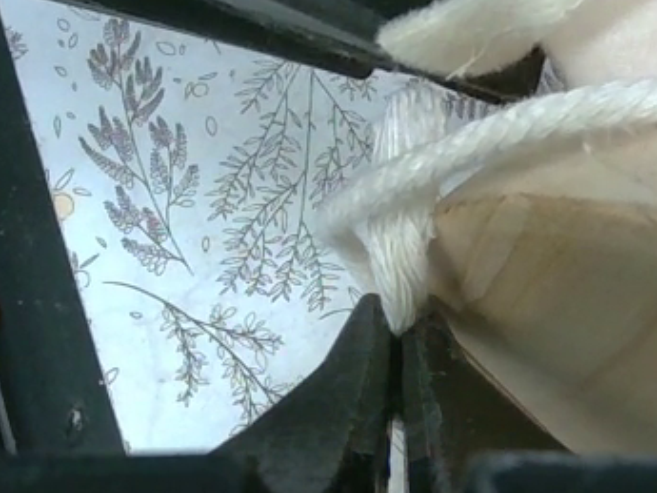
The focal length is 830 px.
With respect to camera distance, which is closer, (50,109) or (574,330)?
(574,330)

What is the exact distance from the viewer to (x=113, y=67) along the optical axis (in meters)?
0.322

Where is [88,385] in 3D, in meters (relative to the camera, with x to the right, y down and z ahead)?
(-0.079, 0.046, 0.286)

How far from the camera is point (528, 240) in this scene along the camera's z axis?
3.81 inches

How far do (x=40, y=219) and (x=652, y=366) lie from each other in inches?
10.29

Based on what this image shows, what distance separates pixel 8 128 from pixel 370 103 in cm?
13.8

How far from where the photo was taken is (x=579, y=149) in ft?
0.301

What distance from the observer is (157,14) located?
0.535ft

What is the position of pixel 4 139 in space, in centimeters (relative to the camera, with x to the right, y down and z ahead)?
(-12.1, -4.1, 32.1)

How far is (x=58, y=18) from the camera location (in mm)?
330

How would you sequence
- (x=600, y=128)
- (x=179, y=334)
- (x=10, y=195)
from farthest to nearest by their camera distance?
1. (x=10, y=195)
2. (x=179, y=334)
3. (x=600, y=128)

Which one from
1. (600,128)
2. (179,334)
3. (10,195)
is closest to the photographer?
(600,128)

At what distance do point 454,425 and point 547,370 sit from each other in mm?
30

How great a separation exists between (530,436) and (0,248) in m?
0.264

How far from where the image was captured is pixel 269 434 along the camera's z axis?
0.282 feet

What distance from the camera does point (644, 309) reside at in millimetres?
85

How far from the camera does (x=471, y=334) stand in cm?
12.4

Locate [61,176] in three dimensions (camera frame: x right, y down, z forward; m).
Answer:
(-0.095, -0.026, 0.306)

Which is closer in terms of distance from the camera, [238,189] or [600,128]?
[600,128]

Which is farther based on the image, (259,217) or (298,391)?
(259,217)

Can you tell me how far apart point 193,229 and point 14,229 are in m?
0.067

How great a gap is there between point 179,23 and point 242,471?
0.144 metres

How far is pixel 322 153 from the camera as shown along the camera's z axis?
1.005 ft
